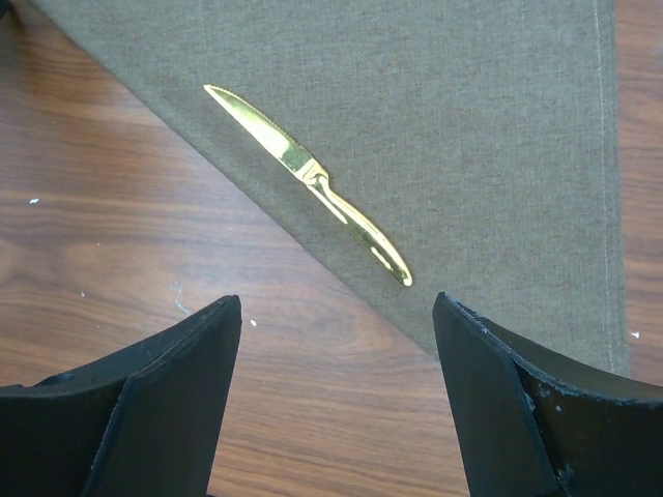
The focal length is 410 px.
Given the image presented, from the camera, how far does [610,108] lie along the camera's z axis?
0.925ft

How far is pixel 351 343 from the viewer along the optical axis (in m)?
0.323

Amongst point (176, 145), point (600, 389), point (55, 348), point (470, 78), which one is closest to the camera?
point (600, 389)

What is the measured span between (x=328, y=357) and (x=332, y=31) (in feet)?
0.814

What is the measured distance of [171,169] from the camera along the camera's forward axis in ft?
1.061

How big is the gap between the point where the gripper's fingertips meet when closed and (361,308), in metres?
0.172

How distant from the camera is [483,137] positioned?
0.294 m

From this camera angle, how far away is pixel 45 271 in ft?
1.134

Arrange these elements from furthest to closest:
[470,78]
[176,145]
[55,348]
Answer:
[55,348]
[176,145]
[470,78]

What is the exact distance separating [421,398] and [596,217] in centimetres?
18.7

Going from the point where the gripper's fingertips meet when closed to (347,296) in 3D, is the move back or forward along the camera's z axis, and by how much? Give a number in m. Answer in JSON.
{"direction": "forward", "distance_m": 0.170}

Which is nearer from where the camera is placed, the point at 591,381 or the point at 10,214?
the point at 591,381

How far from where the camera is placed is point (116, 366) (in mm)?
82

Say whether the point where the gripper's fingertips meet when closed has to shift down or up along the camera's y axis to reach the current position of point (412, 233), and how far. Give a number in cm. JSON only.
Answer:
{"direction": "up", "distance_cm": 3.4}

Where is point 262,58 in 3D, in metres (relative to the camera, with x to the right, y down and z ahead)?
(-0.058, -0.148, 0.306)

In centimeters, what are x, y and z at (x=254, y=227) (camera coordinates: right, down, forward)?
(-6.7, -2.2, 32.1)

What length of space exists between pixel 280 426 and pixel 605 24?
0.385m

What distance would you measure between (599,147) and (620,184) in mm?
31

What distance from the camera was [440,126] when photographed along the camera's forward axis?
0.974 feet

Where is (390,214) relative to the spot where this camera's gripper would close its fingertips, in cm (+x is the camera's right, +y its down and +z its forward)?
(3.9, -4.8, 15.9)

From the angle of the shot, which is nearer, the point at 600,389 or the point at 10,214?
the point at 600,389

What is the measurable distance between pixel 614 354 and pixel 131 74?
1.408 feet

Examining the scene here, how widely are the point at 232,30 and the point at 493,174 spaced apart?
223 millimetres

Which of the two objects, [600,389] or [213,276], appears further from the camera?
[213,276]

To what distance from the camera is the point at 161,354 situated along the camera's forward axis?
90mm

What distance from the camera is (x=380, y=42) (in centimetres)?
29.5

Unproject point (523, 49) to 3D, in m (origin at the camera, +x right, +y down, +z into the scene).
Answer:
(0.130, -0.145, 0.285)
